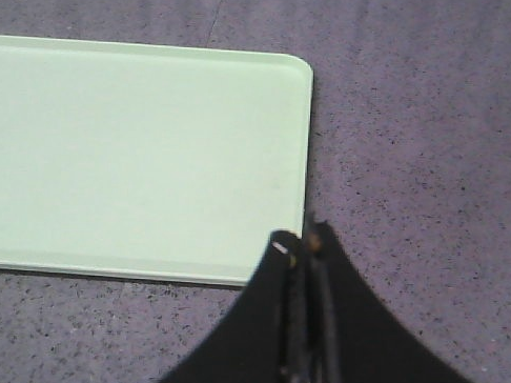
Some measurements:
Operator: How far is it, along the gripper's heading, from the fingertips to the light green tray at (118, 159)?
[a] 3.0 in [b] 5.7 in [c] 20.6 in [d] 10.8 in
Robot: [d] 10.8 in
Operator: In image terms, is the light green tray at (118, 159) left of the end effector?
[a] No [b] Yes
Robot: [b] Yes
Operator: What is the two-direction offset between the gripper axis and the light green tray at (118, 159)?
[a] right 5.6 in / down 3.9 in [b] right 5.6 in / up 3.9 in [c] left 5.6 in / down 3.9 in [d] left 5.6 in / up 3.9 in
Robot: [c] left 5.6 in / down 3.9 in
